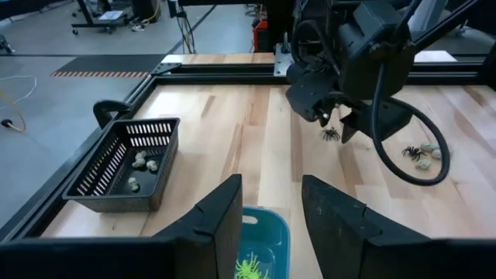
Question: If every pixel's x were replaced by width minus x, which side would the black basket at pixel [98, 189] land on, left or right?
Answer: Right

Question: Placing a thin print of this photo face down on a lightbox and looking down through the paper, which side would the black basket at pixel [98, 189] appear on: left or right?
Answer: Right

